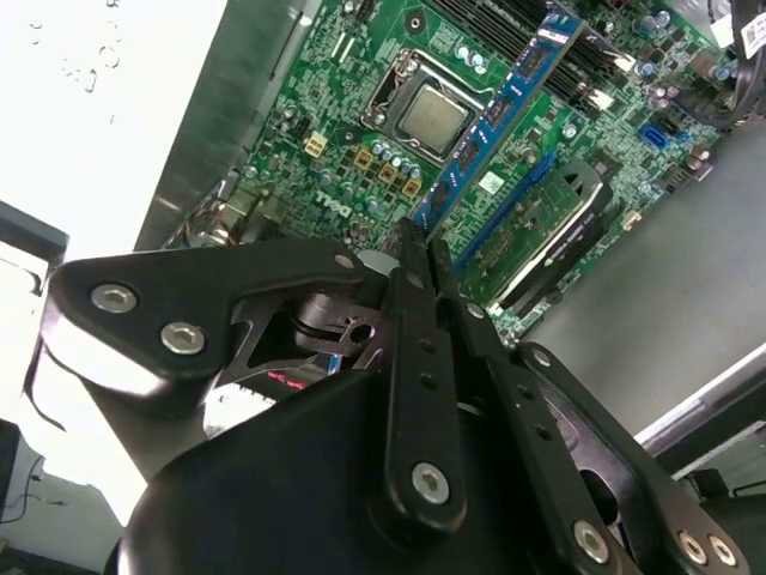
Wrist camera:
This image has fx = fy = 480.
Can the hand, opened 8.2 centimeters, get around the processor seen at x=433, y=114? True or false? True.
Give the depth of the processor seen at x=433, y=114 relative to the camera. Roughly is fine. 29 centimeters.
